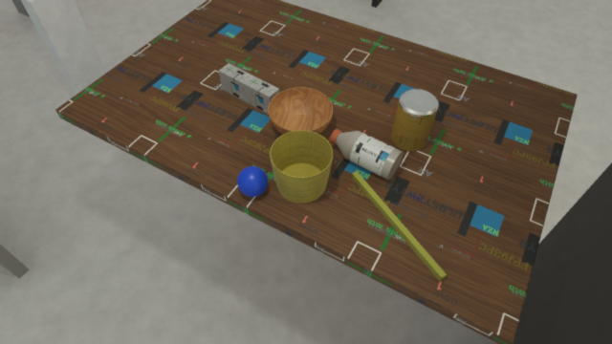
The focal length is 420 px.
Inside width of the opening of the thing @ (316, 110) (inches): 5.2
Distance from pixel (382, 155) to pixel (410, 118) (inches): 3.6
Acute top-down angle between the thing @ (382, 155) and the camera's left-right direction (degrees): 35
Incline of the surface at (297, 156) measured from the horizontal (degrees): 83
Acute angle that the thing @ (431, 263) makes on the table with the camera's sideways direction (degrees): 59
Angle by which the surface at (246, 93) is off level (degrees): 90
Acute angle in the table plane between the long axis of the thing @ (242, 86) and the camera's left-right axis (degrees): 36
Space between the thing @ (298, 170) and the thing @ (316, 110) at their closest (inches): 1.2
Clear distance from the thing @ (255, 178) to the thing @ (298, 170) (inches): 0.5
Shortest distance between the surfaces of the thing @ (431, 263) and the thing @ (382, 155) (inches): 0.5
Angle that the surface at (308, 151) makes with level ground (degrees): 84
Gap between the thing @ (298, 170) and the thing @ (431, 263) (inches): 1.9
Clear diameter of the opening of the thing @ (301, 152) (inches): 4.3
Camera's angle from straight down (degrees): 39
